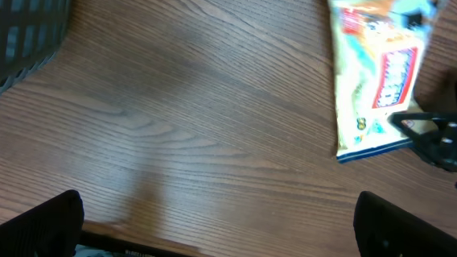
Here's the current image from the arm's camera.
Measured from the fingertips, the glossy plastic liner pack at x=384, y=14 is 35.9 cm away.
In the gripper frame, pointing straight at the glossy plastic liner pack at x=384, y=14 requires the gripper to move up.
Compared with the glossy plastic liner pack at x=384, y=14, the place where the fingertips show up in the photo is lower.
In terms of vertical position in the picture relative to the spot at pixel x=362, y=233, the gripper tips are further up.
